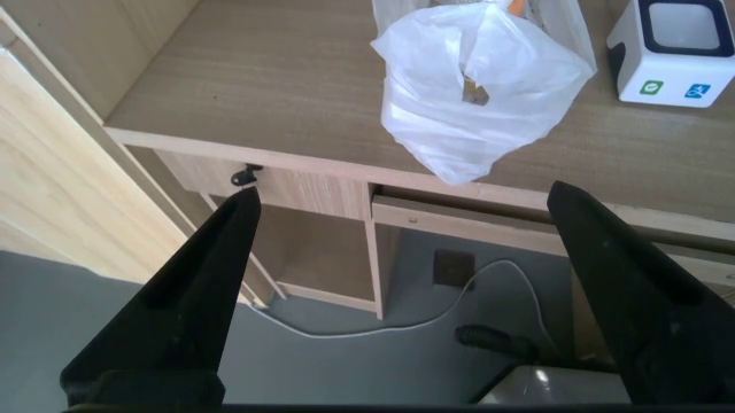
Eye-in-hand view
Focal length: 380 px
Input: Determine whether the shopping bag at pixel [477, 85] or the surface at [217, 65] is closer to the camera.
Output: the shopping bag at pixel [477, 85]
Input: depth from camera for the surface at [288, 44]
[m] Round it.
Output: approximately 0.50m
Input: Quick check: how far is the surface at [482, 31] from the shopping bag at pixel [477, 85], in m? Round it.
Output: approximately 0.04m
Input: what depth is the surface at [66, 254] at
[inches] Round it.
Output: approximately 37in
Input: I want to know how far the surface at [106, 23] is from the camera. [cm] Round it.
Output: approximately 43cm
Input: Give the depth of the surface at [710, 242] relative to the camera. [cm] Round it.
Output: approximately 42cm
